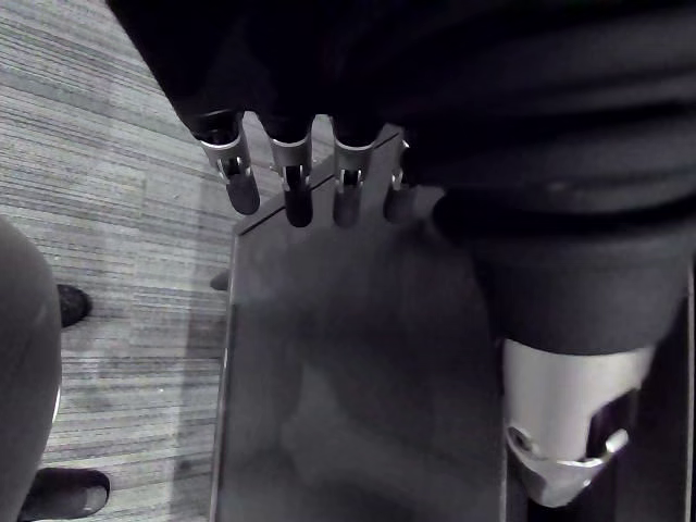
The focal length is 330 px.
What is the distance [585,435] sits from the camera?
6.6cm

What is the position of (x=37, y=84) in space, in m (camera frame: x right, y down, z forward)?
(-0.487, -0.284, 0.487)

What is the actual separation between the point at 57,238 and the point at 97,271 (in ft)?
0.23

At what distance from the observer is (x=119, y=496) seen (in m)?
0.52

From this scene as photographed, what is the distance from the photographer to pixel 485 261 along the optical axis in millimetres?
63

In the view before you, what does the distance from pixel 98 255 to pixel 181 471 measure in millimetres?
402

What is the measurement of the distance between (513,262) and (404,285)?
121mm

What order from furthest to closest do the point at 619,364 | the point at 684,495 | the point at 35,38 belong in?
the point at 35,38 → the point at 684,495 → the point at 619,364

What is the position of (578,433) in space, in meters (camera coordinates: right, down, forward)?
(0.046, 0.034, 0.066)

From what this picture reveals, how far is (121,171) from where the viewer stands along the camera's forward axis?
549mm

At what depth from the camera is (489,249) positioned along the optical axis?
6.0 cm

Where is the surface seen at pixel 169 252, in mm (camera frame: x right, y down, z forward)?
(-332, -30, 580)

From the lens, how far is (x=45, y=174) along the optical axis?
495 mm

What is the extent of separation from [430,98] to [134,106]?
27.34 inches

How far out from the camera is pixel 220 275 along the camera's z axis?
628 mm

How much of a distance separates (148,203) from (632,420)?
668mm

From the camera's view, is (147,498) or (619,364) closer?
(619,364)

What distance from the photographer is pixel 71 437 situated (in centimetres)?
49.0

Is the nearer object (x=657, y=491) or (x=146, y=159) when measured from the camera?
(x=657, y=491)

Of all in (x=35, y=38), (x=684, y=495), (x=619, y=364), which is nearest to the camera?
(x=619, y=364)

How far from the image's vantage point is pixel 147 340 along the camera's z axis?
0.56 meters

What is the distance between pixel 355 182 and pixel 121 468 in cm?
64.9

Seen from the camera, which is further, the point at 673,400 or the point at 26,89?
the point at 26,89
